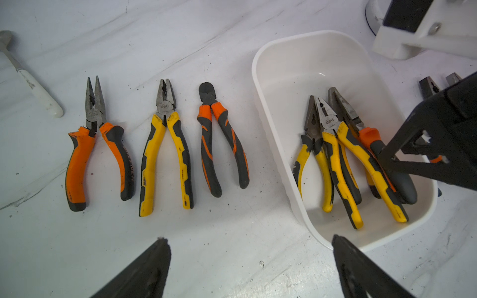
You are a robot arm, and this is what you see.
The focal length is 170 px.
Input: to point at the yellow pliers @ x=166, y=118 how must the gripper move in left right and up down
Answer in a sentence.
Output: In its own frame, the gripper should go toward the yellow pliers @ x=166, y=118 by 10.9 cm left and 2.1 cm up.
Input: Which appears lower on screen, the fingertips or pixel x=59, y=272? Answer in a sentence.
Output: Pixel x=59, y=272 is lower in the picture.
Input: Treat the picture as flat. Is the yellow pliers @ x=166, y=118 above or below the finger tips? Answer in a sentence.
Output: In the picture, the yellow pliers @ x=166, y=118 is above the finger tips.
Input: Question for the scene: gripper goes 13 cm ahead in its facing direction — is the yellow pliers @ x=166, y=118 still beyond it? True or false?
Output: true
